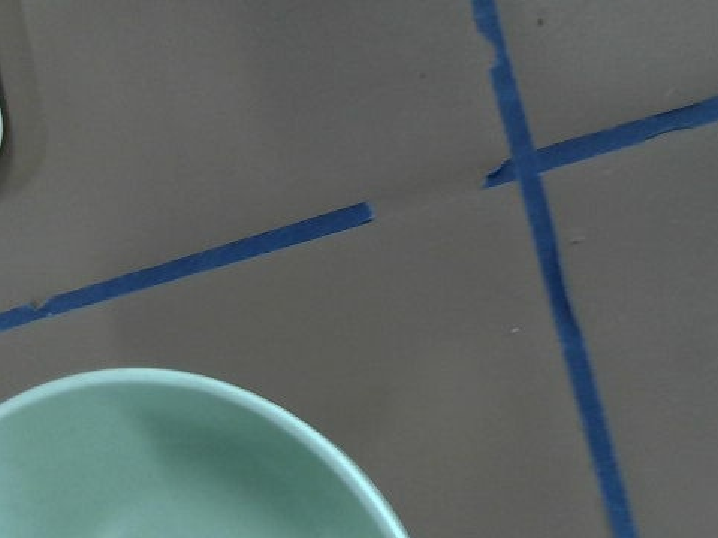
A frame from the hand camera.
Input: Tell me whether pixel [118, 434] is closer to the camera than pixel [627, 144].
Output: Yes
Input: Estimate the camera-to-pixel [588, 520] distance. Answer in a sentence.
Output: From the viewpoint of this photo, pixel [588, 520] is 286 millimetres away.
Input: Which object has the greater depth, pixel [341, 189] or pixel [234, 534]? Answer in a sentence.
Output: Of pixel [341, 189] and pixel [234, 534], the camera is farther from pixel [341, 189].
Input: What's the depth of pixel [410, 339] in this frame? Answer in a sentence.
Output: Looking through the camera, pixel [410, 339] is about 313 millimetres away.
